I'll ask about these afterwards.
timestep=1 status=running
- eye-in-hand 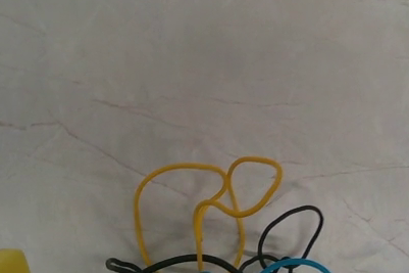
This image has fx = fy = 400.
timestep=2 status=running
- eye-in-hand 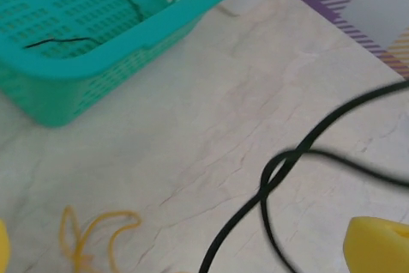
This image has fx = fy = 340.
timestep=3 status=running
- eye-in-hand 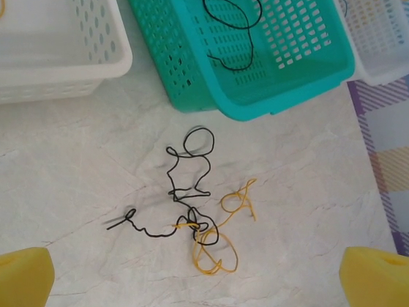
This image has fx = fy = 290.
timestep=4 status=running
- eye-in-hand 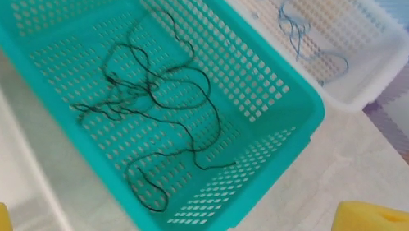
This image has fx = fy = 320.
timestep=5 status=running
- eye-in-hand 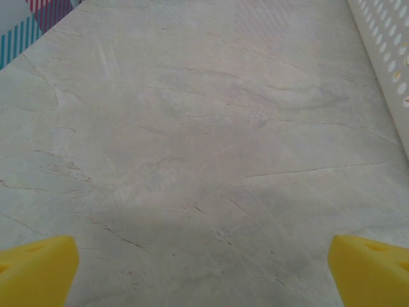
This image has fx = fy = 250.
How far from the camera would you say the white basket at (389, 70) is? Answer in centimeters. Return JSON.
{"value_cm": 21}

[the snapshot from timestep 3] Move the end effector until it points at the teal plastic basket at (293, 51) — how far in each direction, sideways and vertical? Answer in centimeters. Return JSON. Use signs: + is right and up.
{"right_cm": 14, "up_cm": 3}

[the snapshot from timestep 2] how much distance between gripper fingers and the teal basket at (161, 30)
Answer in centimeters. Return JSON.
{"value_cm": 12}

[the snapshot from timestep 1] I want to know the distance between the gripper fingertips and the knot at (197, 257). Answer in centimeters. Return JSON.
{"value_cm": 7}

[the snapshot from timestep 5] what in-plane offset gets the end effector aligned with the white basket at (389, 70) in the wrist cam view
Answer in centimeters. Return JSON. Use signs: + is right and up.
{"right_cm": 16, "up_cm": 4}

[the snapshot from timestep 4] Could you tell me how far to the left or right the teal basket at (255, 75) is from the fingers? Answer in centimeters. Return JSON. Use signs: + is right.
{"right_cm": 11}

